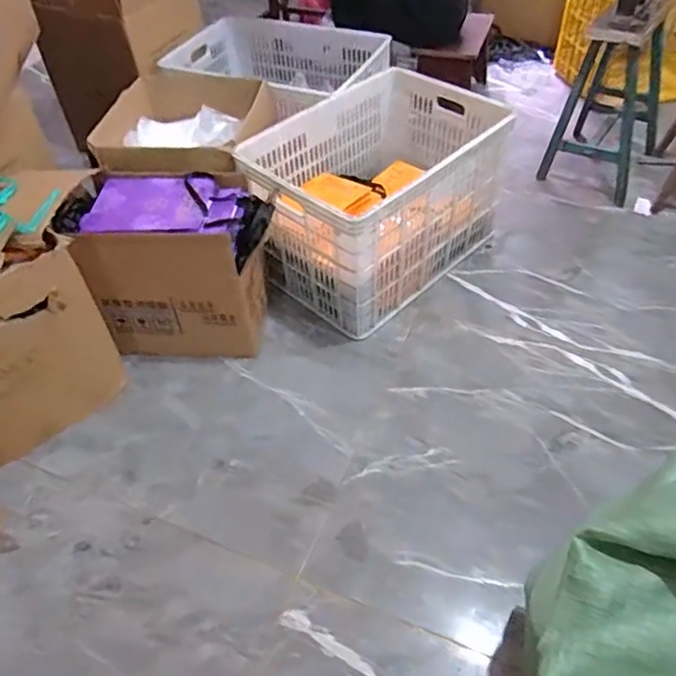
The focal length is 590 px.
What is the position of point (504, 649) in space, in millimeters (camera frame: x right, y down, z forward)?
(318, 595, 1119)

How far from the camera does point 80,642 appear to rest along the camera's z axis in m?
1.129

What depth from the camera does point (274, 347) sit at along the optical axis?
1.595m

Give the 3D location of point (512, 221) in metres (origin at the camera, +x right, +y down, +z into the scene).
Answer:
(0.589, -0.393, 1.980)

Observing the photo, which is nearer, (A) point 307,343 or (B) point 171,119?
(A) point 307,343

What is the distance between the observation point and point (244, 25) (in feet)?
7.198

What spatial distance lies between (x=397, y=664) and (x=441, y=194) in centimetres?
107.9

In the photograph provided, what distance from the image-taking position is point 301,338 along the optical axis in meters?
1.628

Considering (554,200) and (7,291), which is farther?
(554,200)

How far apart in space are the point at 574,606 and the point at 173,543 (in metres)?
0.890

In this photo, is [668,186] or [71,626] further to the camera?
[668,186]

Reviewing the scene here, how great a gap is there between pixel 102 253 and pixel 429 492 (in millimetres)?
936

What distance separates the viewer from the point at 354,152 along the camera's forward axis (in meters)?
1.913

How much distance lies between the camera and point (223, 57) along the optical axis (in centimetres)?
218.1

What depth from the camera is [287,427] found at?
1.421 metres

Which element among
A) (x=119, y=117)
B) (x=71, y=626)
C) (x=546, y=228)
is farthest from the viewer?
(x=546, y=228)

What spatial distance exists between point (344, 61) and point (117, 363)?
56.36 inches

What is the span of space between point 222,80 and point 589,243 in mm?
1277

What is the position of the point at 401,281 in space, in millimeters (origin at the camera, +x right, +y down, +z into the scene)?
(176, -155, 1609)

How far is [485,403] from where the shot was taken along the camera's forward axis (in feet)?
4.765

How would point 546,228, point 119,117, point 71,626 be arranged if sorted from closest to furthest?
point 71,626
point 119,117
point 546,228

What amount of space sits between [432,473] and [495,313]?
0.563 metres

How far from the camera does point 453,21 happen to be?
2.333m
